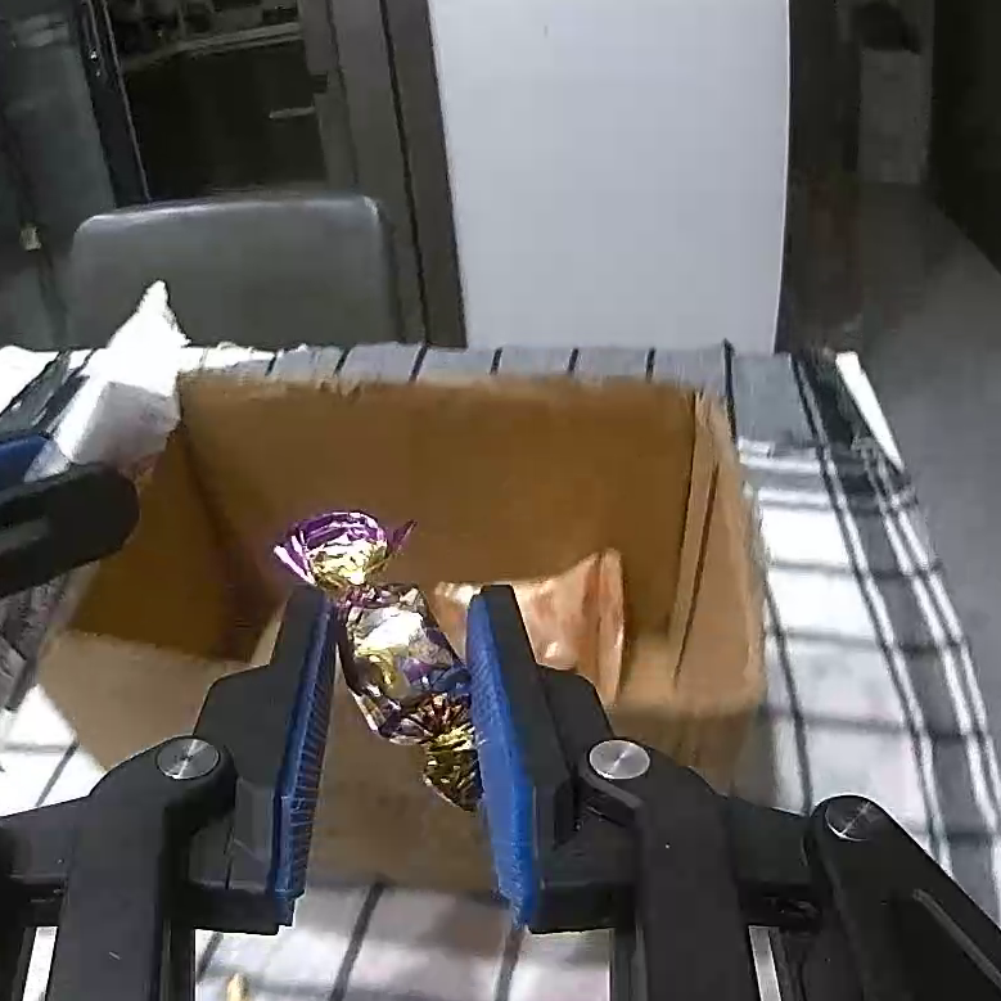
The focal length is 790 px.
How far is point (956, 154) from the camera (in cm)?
243.1
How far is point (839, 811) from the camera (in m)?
0.064
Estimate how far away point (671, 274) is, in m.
1.358
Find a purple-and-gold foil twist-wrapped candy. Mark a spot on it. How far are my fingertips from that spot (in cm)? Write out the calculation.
Where the fingertips would meet: pixel (407, 615), depth ≈ 12.9 cm
Purple-and-gold foil twist-wrapped candy: pixel (405, 675), depth ≈ 11.9 cm
Ahead = object depth - fingertip depth = 11.9 - 12.9 = -1.0 cm
Right of the fingertips ≈ 0.0 cm
Down from the fingertips ≈ 0.7 cm
Straight-line distance = sqrt(ahead^2 + right^2 + down^2) = sqrt((-1.0)^2 + 0.0^2 + 0.7^2) = 1.2 cm
